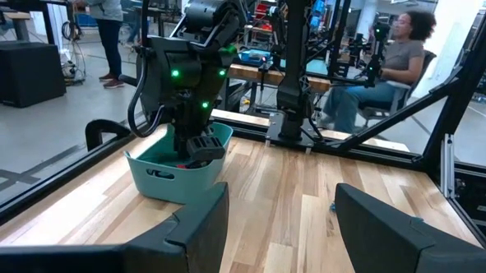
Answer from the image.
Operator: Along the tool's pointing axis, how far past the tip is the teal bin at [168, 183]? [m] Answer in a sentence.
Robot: Along the tool axis, the teal bin at [168, 183] sits beyond the tool tip by 0.281 m.
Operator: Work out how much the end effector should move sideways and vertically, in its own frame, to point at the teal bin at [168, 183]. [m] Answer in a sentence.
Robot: The sideways and vertical offset from the gripper's axis to the teal bin at [168, 183] is 0.164 m to the left and 0.138 m down.
